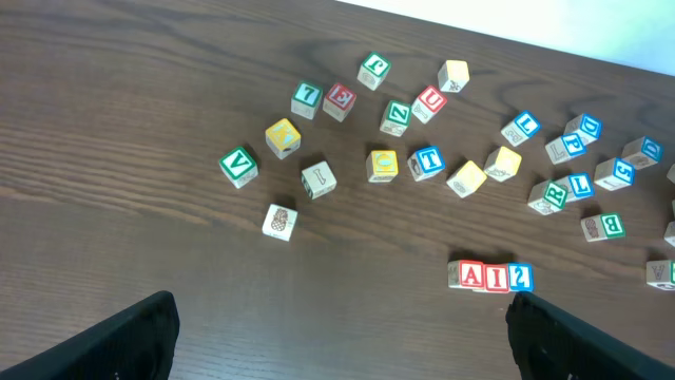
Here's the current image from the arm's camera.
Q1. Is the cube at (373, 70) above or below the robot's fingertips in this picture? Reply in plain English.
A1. In the picture, the cube at (373, 70) is above the robot's fingertips.

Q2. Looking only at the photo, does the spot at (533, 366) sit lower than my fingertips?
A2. Yes.

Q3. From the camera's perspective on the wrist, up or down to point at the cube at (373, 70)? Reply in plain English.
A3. Up in the wrist-cam view.

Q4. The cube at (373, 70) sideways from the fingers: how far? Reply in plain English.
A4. It comes to 4.3 centimetres to the right.

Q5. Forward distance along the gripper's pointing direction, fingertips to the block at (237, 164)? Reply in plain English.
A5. 27.7 centimetres from the fingertips.

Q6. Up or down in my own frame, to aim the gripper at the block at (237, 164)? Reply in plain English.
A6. You'd move down.

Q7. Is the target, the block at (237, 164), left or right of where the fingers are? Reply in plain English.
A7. Going by the photo, left.

